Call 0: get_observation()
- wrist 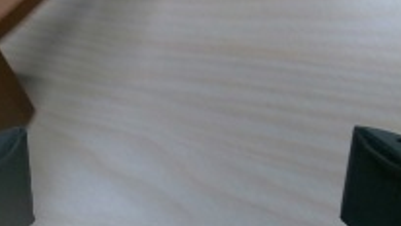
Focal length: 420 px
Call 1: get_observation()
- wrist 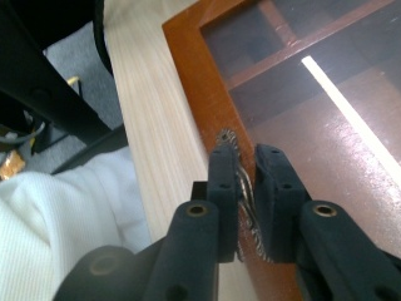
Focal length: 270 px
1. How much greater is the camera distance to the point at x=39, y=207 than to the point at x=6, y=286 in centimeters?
5.3 cm
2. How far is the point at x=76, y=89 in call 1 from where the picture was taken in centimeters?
155.2 cm
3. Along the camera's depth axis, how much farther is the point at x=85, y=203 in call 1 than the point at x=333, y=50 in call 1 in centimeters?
9.7 cm
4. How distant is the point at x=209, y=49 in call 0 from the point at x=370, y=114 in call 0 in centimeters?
7.2 cm
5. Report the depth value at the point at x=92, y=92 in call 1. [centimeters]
151.0 cm
